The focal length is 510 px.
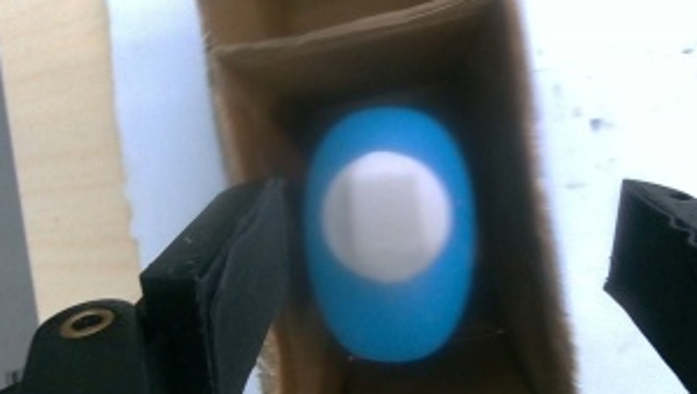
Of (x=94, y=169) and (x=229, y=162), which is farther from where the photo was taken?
(x=94, y=169)

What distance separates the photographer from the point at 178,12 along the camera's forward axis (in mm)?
337

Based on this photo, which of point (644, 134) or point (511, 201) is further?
point (644, 134)

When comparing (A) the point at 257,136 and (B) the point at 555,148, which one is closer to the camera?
(A) the point at 257,136

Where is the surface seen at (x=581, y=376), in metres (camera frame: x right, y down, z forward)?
(0.145, 0.112, 0.306)

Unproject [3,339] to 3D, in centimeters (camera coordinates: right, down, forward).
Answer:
(-62.3, 25.7, 98.8)

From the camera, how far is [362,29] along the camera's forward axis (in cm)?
15.3

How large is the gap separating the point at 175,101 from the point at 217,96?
0.637 feet

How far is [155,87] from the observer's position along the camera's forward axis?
338 millimetres

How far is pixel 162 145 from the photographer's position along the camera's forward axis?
1.106ft

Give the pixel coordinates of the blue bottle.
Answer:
(390, 234)

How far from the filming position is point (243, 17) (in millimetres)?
201

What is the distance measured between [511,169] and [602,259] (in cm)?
17.2

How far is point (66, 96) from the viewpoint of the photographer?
1.155 feet

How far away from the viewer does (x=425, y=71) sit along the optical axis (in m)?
0.238

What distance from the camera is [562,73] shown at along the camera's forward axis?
306mm

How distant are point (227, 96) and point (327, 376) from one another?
12.4 centimetres

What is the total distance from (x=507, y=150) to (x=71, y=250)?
0.985 ft
